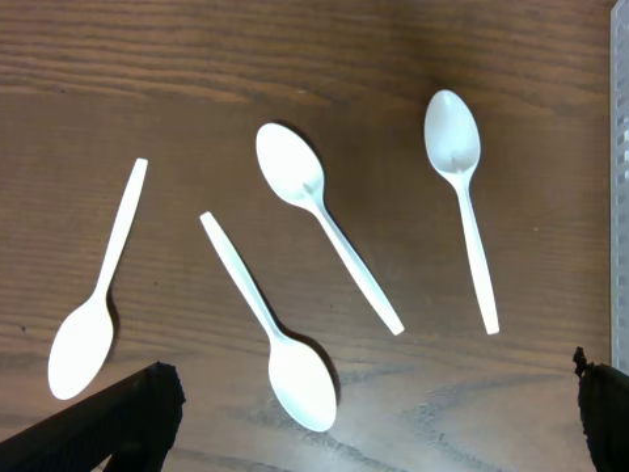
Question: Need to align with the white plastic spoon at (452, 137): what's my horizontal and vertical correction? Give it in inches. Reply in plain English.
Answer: Lining up the fingers on the white plastic spoon at (452, 137) means moving them 2.1 inches right and 0.2 inches up.

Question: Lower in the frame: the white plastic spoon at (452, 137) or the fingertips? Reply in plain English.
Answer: The fingertips are lower in the frame.

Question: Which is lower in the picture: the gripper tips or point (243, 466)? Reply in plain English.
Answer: In the picture, point (243, 466) appears lower than the gripper tips.

